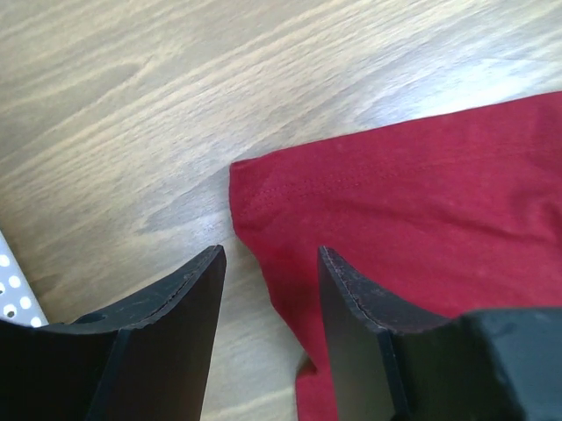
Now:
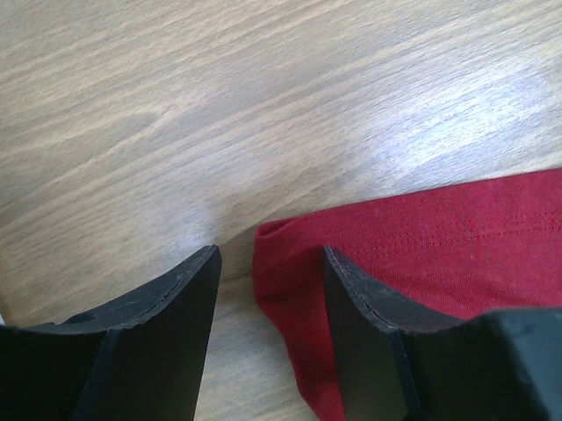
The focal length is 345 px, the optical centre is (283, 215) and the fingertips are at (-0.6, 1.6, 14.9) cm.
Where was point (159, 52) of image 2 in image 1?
[138, 7]
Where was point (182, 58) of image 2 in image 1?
[159, 12]
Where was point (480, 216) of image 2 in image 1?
[434, 147]
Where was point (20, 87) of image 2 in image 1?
[16, 45]
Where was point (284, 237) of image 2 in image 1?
[257, 170]
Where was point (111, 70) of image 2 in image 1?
[97, 26]
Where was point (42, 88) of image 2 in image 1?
[36, 45]
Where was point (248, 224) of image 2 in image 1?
[225, 162]
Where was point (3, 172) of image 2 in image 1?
[6, 123]
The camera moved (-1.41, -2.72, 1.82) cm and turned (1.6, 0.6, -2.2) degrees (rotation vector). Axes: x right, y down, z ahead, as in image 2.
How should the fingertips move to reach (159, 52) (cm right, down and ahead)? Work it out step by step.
In image 1: (138, 7)
Lens distortion: small
Corrected for the turn = (138, 7) rotated by (-1.6, -0.6, 2.2) degrees = (144, 14)
Shift in y = 14 - 52 = -38 px
Pixels from centre = 14 - 215 = -201 px
Depth = (focal length · move down - pixels from centre · move ahead) / shift = (345 · (-2.72) - (-201) · 1.82) / (-38) = (-938.4 - (-365.82)) / (-38) = -572.58 / (-38) = 15.1 cm
Right of the camera = (x - centre x) · depth / focal length = (159 - 283) · 15.1 / 345 = -5.4 cm
Down from the camera = (y - centre y) · depth / focal length = (52 - 215) · 15.1 / 345 = -7.1 cm
From the fingertips = (right, down, depth) - fingertips = (-5.4, -7.1, 15.1) - (-0.6, 1.6, 14.9) = (-4.8, -8.7, 0.2) cm
Would the fingertips close on that exact spot? no
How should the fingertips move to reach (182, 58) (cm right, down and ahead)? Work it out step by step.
In image 1: (159, 12)
Lens distortion: small
Corrected for the turn = (159, 12) rotated by (-1.6, -0.6, 2.2) degrees = (165, 19)
Shift in y = 19 - 58 = -39 px
Pixels from centre = 19 - 215 = -196 px
Depth = (focal length · move down - pixels from centre · move ahead) / shift = (345 · (-2.72) - (-196) · 1.82) / (-39) = (-938.4 - (-356.72)) / (-39) = -581.68 / (-39) = 14.9 cm
Right of the camera = (x - centre x) · depth / focal length = (182 - 283) · 14.9 / 345 = -4.4 cm
Down from the camera = (y - centre y) · depth / focal length = (58 - 215) · 14.9 / 345 = -6.8 cm
From the fingertips = (right, down, depth) - fingertips = (-4.4, -6.8, 14.9) - (-0.6, 1.6, 14.9) = (-3.8, -8.4, 0.0) cm
Would the fingertips close on that exact spot? no
